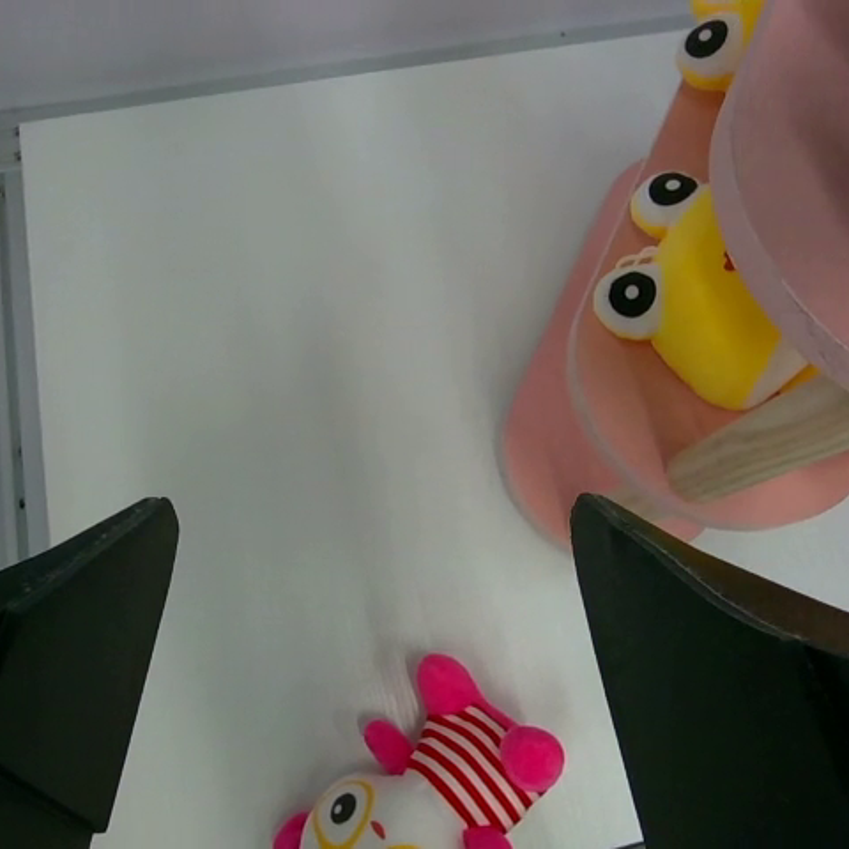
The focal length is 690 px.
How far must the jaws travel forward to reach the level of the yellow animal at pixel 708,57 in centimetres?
Around 33.9 cm

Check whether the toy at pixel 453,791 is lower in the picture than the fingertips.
Yes

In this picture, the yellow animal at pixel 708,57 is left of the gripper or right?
Right

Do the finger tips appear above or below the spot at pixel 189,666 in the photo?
Above

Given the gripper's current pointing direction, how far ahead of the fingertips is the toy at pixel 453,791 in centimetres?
Around 1.9 cm

